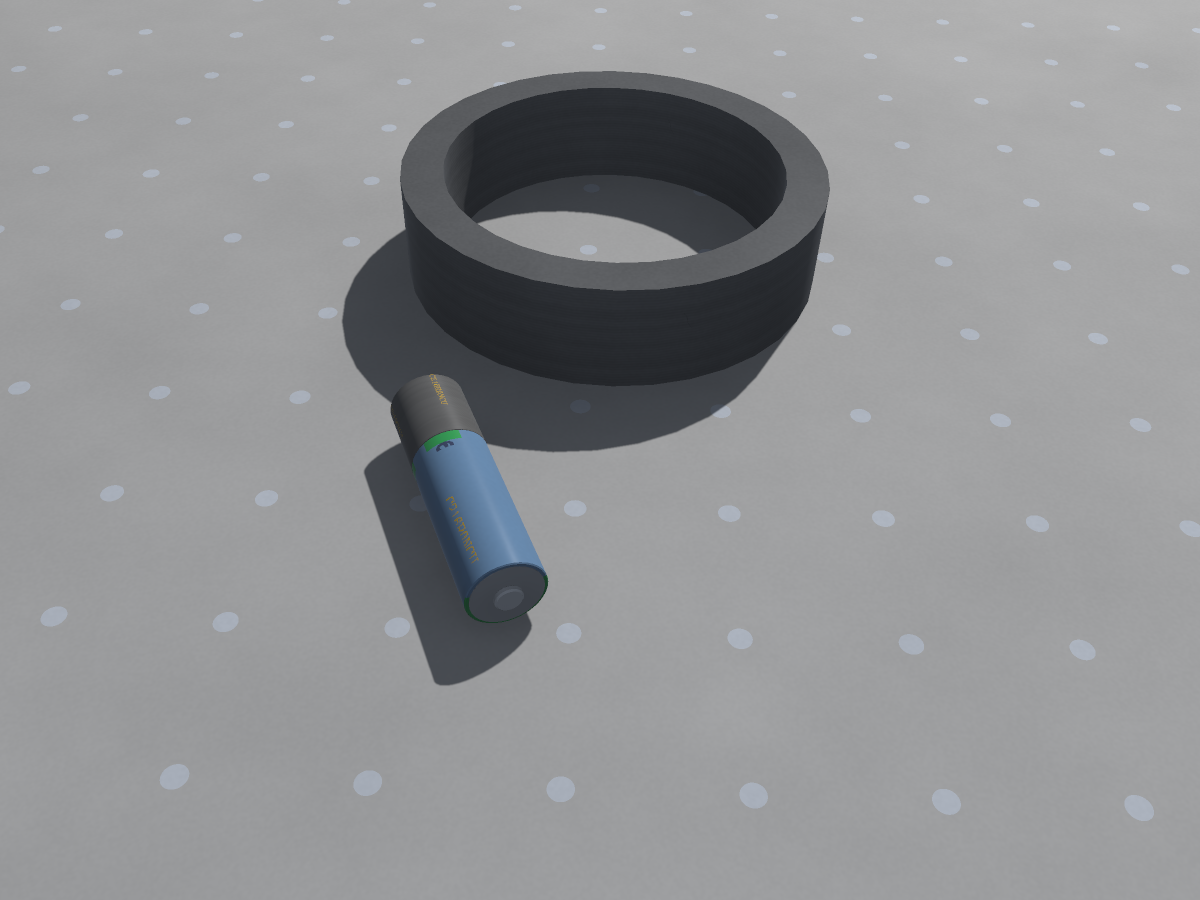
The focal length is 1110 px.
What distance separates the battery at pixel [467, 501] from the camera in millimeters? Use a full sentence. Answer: The camera sees the battery at pixel [467, 501] at a depth of 185 mm.
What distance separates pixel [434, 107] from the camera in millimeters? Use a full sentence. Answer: The camera sees pixel [434, 107] at a depth of 316 mm.
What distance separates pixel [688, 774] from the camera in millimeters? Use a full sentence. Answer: The camera sees pixel [688, 774] at a depth of 165 mm.
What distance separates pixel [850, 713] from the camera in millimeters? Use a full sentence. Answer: The camera sees pixel [850, 713] at a depth of 174 mm.
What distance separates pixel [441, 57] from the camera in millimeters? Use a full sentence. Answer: The camera sees pixel [441, 57] at a depth of 339 mm.
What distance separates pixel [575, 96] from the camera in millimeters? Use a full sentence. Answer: The camera sees pixel [575, 96] at a depth of 275 mm.
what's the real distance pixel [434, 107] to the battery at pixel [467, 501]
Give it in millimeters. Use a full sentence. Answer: Pixel [434, 107] and the battery at pixel [467, 501] are 170 mm apart.
